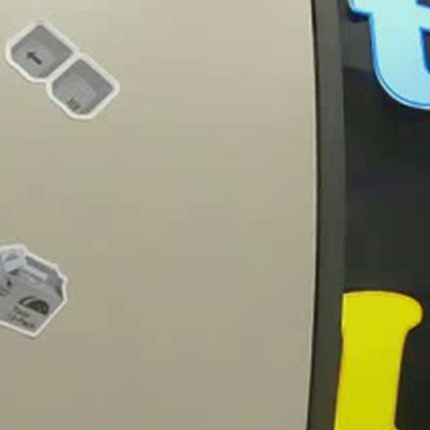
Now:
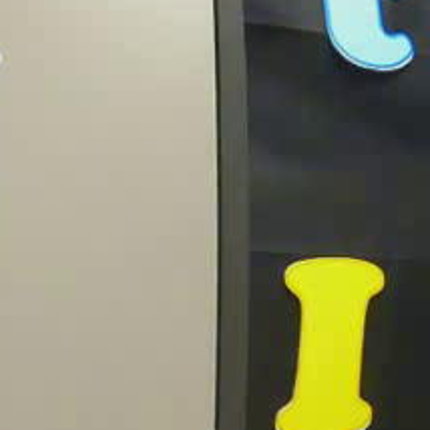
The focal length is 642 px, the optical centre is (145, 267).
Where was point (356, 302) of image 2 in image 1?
[395, 335]
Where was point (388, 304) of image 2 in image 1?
[424, 337]
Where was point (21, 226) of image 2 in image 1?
[130, 258]
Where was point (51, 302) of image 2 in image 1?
[156, 334]
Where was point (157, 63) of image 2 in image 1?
[262, 104]
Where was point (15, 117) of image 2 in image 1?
[128, 146]
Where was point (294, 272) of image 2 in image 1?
[335, 303]
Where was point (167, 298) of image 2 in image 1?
[267, 332]
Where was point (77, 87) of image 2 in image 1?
[186, 124]
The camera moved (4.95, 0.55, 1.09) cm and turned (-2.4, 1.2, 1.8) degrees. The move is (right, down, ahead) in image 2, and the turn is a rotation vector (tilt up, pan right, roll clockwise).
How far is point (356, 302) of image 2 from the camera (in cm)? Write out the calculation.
Same point in image 1: (395, 335)
Lens distortion: too large to triangulate
Depth ≈ 102.3 cm
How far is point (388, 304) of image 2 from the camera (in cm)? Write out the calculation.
Same point in image 1: (424, 337)
Lens distortion: too large to triangulate
Depth ≈ 103.5 cm
